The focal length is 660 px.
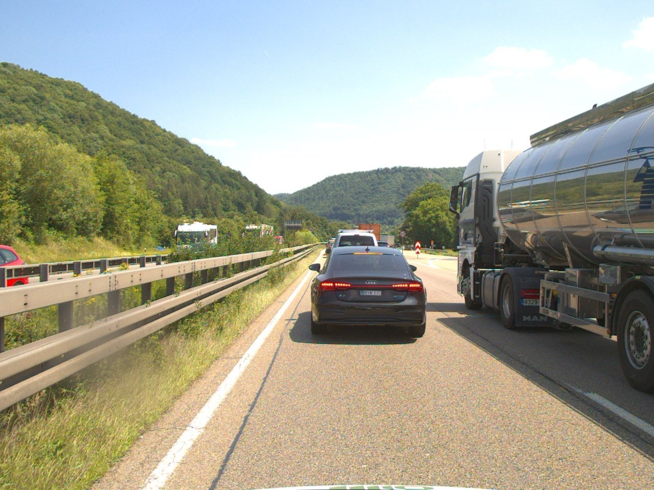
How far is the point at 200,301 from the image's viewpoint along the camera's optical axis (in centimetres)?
1048

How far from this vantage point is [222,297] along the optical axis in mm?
12359

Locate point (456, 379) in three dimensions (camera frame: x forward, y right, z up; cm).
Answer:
(746, 147, -146)

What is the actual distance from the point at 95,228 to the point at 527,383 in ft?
230

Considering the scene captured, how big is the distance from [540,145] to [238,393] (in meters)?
7.87

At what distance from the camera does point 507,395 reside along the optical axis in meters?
6.46

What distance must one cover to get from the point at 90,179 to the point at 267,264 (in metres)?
56.8

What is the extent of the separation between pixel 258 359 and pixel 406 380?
2.20 m

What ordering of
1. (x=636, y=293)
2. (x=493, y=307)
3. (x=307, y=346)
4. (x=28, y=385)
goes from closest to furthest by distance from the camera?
(x=28, y=385)
(x=636, y=293)
(x=307, y=346)
(x=493, y=307)

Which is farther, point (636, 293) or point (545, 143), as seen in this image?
point (545, 143)

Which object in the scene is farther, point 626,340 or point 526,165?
point 526,165

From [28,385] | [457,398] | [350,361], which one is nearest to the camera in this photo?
[28,385]

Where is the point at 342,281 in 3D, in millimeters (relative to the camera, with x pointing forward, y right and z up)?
(9711, 230, -512)

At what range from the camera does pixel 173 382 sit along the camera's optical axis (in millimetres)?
6543

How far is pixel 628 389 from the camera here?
6.97 m

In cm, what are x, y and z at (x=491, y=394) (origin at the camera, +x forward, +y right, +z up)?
(663, 167, -144)

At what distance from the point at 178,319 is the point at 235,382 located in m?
1.95

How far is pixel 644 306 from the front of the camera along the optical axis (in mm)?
6904

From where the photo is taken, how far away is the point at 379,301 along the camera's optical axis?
967 cm

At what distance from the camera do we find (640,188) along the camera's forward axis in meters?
7.21

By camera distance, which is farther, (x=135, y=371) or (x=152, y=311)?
(x=152, y=311)

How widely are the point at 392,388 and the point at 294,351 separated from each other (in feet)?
8.85

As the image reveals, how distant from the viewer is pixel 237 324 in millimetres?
10981
